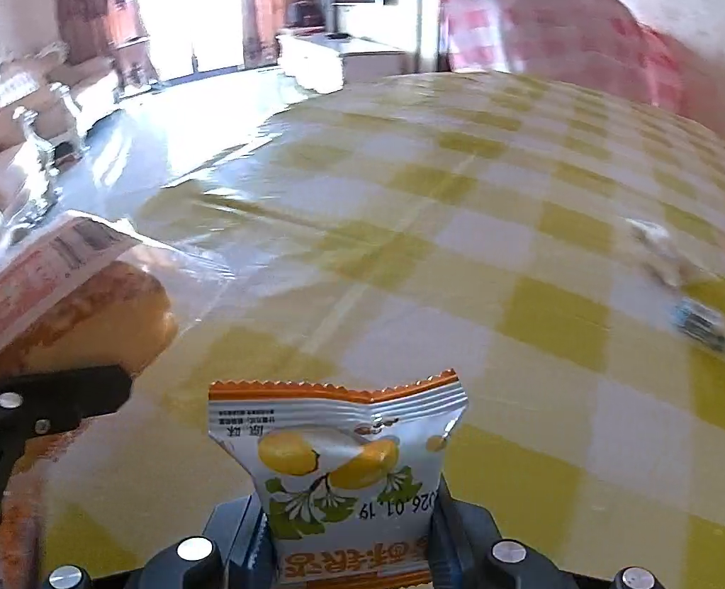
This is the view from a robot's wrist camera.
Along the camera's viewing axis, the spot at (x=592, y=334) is 21 centimetres out.
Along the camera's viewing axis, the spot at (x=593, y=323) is 21 centimetres out.
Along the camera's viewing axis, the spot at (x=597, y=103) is 67 centimetres out.
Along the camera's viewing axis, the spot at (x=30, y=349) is 10 centimetres out.
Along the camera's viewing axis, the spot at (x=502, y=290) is 23 centimetres out.
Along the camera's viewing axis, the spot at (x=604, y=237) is 29 centimetres out.
